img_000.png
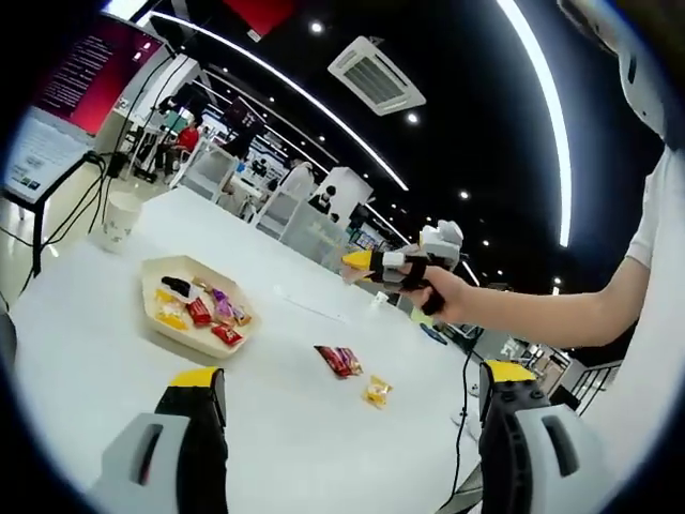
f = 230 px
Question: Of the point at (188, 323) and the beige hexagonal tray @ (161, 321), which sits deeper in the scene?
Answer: the point at (188, 323)

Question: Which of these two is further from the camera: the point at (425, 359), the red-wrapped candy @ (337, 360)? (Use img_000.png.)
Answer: the point at (425, 359)

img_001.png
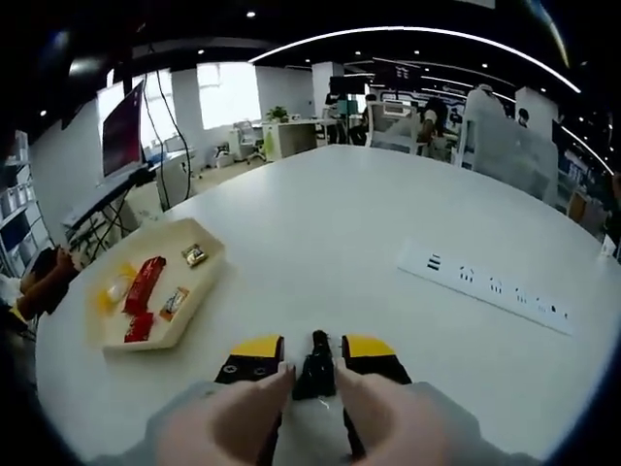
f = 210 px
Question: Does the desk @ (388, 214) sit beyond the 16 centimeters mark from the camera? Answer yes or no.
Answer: yes

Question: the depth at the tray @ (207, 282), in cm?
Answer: 16.7 centimeters

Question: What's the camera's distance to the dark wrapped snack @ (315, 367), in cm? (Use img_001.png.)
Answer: 11.3 centimeters

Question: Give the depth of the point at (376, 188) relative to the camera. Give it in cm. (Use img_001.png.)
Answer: 37.6 centimeters

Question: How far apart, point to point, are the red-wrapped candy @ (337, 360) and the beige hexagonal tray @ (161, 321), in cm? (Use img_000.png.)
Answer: 34.0 centimeters

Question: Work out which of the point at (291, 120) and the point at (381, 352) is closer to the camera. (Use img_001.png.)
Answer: the point at (381, 352)

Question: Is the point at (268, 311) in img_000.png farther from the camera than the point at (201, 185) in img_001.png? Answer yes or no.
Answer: no

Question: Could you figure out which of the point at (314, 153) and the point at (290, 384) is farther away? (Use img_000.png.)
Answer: the point at (314, 153)

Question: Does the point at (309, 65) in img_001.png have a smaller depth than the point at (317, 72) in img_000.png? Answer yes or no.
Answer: no

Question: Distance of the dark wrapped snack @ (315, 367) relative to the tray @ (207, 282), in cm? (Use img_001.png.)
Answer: 12.1 centimeters

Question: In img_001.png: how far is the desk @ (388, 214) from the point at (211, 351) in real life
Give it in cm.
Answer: 28.6 centimeters

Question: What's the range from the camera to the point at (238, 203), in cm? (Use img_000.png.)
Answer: 242.7 centimeters

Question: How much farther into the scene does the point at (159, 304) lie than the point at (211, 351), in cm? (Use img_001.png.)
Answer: 3.0 centimeters

